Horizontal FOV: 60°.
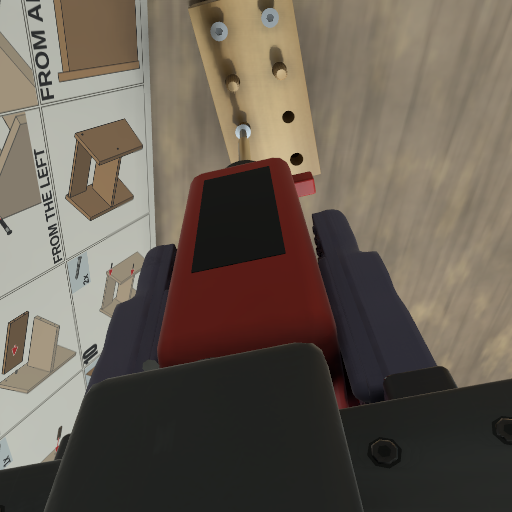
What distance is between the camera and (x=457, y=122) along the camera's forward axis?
1.146ft

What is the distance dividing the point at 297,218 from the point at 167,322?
0.053 metres

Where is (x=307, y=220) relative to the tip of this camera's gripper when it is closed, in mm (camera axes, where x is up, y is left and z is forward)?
(33, -47, 230)

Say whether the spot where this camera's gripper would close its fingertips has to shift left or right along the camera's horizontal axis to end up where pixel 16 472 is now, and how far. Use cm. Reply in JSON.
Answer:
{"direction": "left", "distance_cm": 3.8}

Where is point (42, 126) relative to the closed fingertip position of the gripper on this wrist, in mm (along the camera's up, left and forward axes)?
(74, 117, 90)

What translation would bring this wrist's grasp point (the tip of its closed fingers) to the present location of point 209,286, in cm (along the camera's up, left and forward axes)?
(-0.6, 1.0, -4.4)

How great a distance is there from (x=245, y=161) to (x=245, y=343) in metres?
0.123

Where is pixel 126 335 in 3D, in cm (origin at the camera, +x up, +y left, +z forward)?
(-2.0, 3.3, 11.5)

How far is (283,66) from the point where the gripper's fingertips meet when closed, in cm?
16.2

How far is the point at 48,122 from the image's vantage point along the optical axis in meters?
0.251

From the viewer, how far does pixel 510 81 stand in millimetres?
335

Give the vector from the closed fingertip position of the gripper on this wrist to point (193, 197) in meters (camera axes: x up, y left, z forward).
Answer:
(0.023, 0.021, 0.007)

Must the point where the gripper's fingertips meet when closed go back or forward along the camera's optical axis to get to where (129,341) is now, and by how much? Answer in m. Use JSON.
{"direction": "back", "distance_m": 0.046}

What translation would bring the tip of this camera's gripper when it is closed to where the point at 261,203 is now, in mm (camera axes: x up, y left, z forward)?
(19, -4, -12)

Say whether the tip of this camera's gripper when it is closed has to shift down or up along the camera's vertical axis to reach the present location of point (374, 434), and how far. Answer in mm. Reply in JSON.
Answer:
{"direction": "down", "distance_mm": 25}

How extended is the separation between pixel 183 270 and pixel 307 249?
0.035 m

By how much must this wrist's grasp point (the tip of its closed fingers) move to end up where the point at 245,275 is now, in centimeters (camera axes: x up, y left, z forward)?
(-0.3, 0.1, -4.4)

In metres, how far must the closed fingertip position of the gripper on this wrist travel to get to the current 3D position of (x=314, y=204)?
0.233

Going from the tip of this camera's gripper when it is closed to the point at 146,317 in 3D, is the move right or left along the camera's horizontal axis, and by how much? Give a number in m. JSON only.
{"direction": "left", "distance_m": 0.028}

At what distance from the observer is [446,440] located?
64mm
